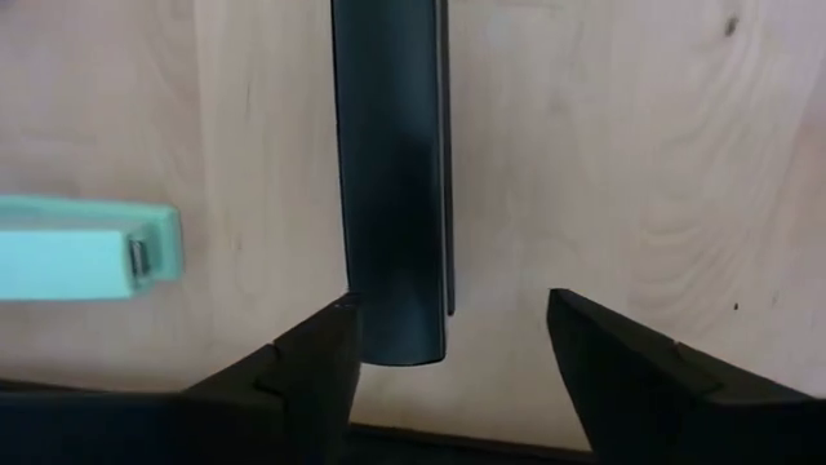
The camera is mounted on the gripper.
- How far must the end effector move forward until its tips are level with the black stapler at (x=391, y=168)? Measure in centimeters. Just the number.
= 2.4
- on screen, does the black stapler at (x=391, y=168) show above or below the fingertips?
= above
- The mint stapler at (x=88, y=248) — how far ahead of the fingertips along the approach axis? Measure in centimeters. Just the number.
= 4.8
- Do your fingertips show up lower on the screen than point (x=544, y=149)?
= yes
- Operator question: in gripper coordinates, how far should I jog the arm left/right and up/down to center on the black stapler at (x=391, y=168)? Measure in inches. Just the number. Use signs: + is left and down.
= (0.7, -1.2)
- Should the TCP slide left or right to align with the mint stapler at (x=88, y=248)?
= left
